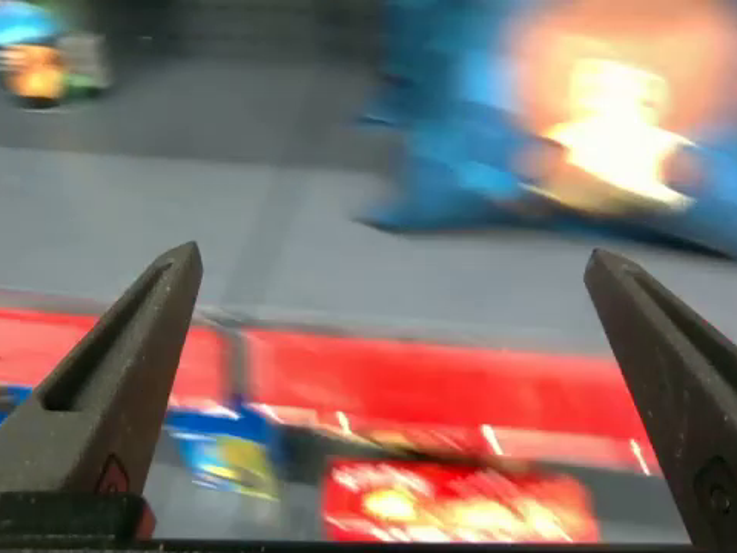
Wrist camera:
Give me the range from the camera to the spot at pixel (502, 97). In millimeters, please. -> 213 mm
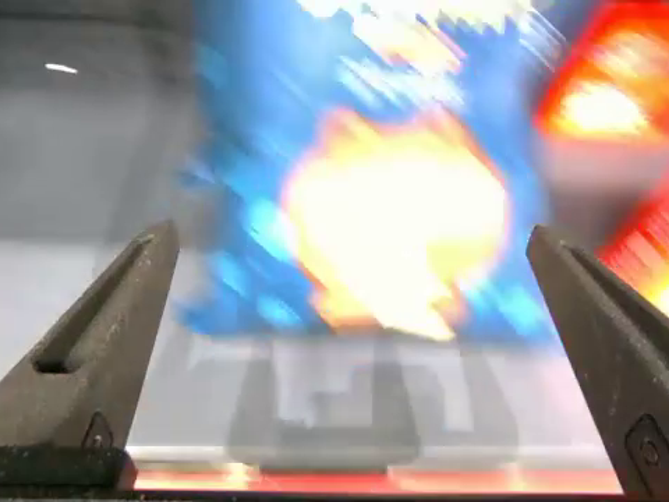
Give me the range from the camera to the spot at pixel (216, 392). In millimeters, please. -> 232 mm
